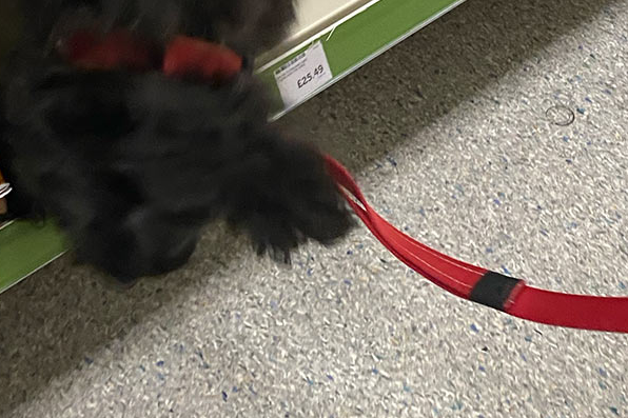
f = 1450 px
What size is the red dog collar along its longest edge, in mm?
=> 128 millimeters
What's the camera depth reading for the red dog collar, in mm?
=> 1021 millimeters
